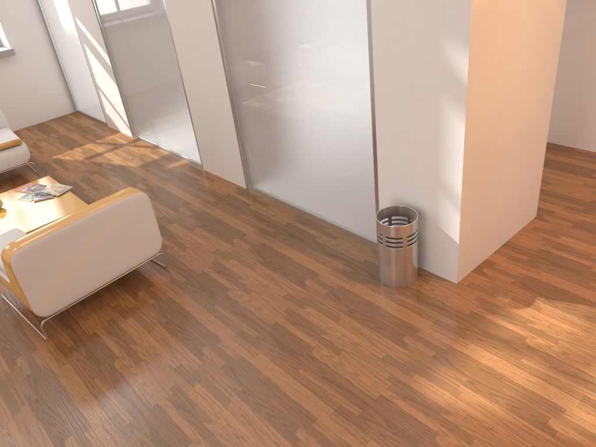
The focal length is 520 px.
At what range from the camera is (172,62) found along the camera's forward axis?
468 centimetres

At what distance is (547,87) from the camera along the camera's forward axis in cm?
315

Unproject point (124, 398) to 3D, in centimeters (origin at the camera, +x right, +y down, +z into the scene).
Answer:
(-91, 92, 270)

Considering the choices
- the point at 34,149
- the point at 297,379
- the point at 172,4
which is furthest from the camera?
the point at 34,149

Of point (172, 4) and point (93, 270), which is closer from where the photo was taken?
point (93, 270)

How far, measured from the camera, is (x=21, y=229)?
4.14m

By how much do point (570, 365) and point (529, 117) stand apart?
146 cm

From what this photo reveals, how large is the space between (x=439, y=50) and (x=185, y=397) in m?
2.18

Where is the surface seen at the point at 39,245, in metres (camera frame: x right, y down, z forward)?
(-1.46, 0.13, 2.93)

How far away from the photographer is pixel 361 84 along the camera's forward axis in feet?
10.1

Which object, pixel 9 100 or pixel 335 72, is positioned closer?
pixel 335 72

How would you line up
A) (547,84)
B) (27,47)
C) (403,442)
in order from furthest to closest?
(27,47)
(547,84)
(403,442)

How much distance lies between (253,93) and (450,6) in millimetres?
1856

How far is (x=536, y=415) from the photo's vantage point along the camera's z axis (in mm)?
2331

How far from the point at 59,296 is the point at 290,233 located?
1629 millimetres

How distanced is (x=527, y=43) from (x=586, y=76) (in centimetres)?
182

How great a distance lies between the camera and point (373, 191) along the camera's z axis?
3408mm

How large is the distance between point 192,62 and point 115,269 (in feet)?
6.51

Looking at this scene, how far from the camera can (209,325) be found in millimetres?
3110

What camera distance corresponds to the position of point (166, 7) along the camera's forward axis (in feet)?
14.1

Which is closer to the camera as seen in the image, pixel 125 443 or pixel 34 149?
pixel 125 443

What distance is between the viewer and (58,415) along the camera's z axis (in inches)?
104

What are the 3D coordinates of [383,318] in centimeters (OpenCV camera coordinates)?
(49, 55, 299)
